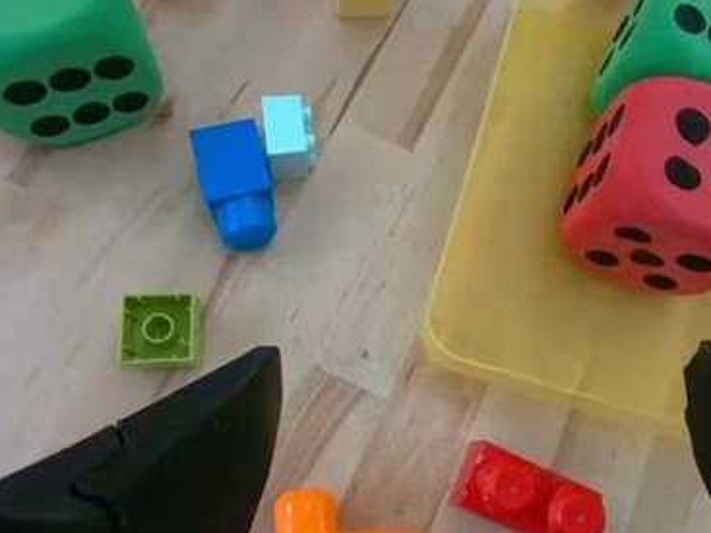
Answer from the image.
Prompt: How wide must the gripper open to fit around the lime square brick at <159, 330> in mm?
Response: About 34 mm across.

Prompt: Range to the small red brick at <531, 491> in mm?
Response: Estimated at 271 mm.

Prompt: What's the 3D distance the blue brick at <233, 179> to the lime square brick at <159, 330> in mm?
Response: Estimated: 77 mm.

